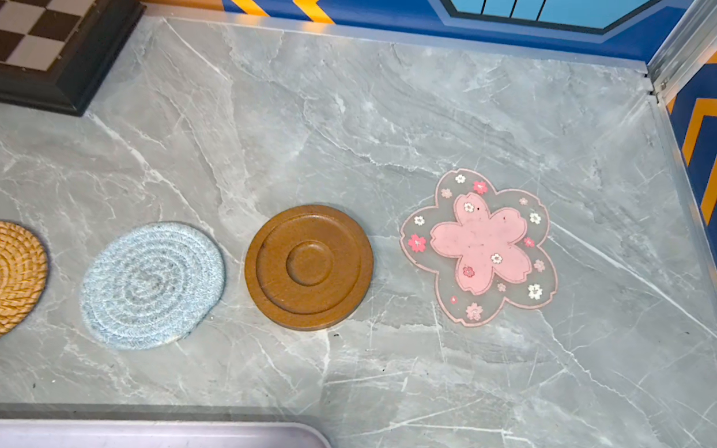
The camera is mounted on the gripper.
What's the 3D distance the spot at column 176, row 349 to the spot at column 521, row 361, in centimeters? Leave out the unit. 28.7
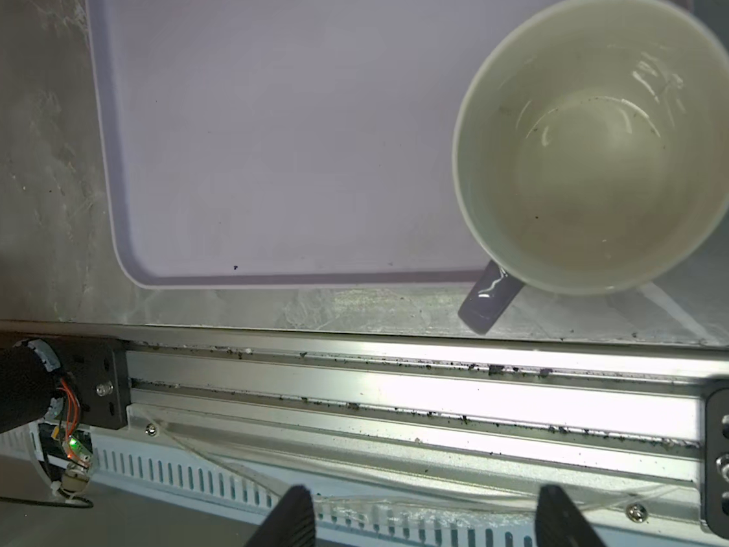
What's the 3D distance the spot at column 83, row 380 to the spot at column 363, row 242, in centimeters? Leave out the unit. 29.1
